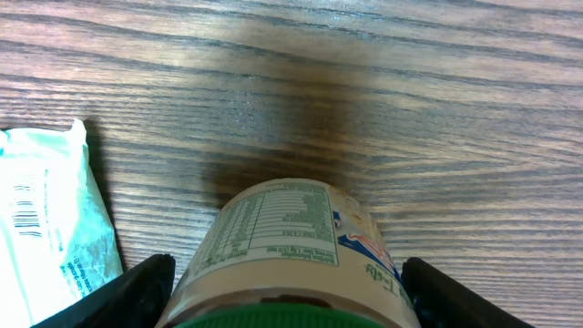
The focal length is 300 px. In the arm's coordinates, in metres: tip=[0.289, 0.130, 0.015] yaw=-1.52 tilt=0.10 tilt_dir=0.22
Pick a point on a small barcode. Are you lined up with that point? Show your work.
Small barcode: pixel (25, 214)
Where the gripper would land: (289, 231)
Offset right in the image ≈ -0.089 m
Offset up in the image ≈ 0.014 m
Image right, in the arm's axes = (cos(yaw), sin(yaw)) = (cos(-1.52), sin(-1.52)) = (0.051, -0.999)
Image up, in the arm's axes = (-sin(yaw), cos(yaw)) = (0.999, 0.051)
Move = offset right × image right + offset up × image up = -0.089 × (0.051, -0.999) + 0.014 × (0.999, 0.051) = (0.009, 0.090) m
Goal = tip + move = (0.289, 0.130) + (0.009, 0.090) = (0.298, 0.220) m
Distance to move = √(0.009² + 0.090²) = 0.090 m
Lined up (within 0.02 m)? 0.090 ≥ 0.02, so no
